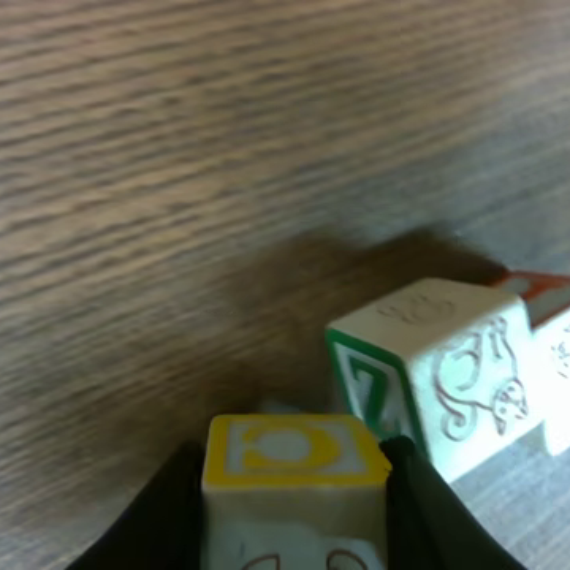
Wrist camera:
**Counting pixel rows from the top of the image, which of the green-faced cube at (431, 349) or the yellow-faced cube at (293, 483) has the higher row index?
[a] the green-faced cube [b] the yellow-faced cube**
b

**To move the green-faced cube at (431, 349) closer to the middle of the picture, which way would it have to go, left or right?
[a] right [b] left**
b

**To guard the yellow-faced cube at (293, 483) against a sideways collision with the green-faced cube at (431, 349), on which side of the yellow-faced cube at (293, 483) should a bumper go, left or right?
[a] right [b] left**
a

